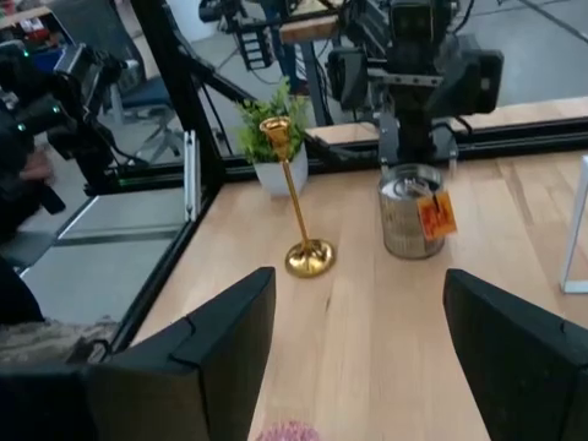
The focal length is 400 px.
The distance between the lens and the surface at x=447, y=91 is thirty-seven centimetres.
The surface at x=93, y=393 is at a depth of four centimetres.
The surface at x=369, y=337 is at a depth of forty centimetres.
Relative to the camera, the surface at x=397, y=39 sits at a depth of forty-one centimetres.
